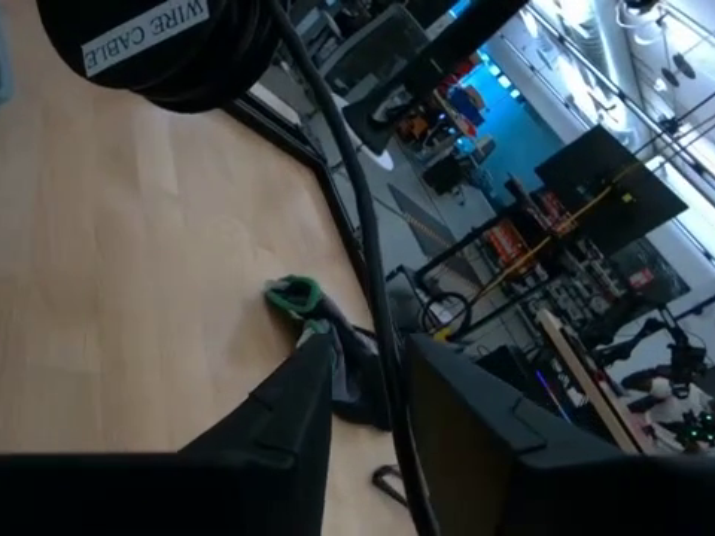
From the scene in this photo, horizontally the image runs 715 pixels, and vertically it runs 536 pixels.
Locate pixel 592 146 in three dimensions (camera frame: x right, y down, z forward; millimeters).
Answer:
(1337, -695, 2856)

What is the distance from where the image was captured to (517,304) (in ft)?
10.653

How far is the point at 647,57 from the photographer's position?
4972 mm

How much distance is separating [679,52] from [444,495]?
5.918m

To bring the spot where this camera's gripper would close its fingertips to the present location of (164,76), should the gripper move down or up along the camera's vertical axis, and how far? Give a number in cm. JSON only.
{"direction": "up", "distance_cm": 7.7}

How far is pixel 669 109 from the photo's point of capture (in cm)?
490.8

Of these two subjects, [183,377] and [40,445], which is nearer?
[40,445]

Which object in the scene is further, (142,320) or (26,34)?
(26,34)

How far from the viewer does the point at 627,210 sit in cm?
259.4

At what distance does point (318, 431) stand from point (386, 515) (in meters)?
0.411

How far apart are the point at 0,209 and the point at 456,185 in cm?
543.8

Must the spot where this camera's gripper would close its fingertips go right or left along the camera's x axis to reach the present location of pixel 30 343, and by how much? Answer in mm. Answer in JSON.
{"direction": "left", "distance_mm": 190}

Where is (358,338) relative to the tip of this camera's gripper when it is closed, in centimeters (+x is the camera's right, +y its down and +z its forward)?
(-0.3, 5.1, 37.2)

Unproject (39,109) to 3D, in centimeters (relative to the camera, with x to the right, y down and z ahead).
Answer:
(-26.1, -13.0, 37.7)

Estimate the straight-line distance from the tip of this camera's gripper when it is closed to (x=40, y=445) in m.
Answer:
0.221

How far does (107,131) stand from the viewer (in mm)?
434

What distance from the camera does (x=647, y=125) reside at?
5.047 metres

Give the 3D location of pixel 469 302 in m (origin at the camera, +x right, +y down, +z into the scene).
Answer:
(0.703, 0.222, 3.109)

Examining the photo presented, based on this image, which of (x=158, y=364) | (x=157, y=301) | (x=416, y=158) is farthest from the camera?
(x=416, y=158)

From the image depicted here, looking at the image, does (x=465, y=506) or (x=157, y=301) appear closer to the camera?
(x=465, y=506)

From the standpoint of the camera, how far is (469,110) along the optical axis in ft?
18.333

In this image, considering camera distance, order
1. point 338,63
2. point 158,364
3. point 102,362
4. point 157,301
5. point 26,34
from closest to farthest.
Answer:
point 102,362 < point 158,364 < point 157,301 < point 26,34 < point 338,63

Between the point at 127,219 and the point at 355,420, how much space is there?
0.282 m

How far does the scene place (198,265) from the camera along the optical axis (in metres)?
0.427

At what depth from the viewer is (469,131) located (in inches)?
218.87

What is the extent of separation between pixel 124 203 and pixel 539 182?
310.7 cm

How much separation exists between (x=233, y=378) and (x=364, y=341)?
0.157 meters
